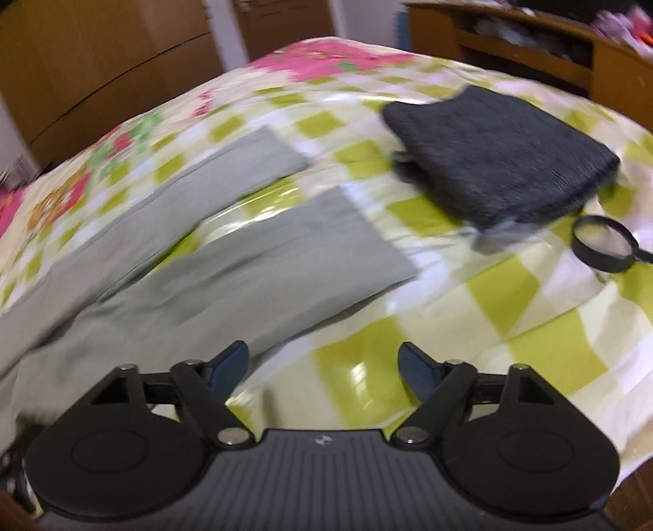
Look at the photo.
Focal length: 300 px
Which of the two, the dark cloth at (497, 155) or pixel (209, 107), is further from the camera? Reply in plain English.
It's pixel (209, 107).
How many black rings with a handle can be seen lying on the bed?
There is one.
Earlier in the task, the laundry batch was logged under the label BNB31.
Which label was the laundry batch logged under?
The laundry batch was logged under BNB31.
What distance is pixel (470, 335) from the camera at, in m? Reply in plain English.
Roughly 0.169 metres from the viewpoint.
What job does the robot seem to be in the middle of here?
Folding clothes
Kindly provide the distance between pixel (470, 335) and the dark cloth at (497, 155). Give it in m. Reply in plain English.
Best guess: 0.170 metres.
Determine the distance from pixel (458, 374) to pixel (209, 107). Give it in m. Reply in plain English.
About 0.707 metres, straight-line.
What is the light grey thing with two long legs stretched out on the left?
It is a pair of grey trousers.
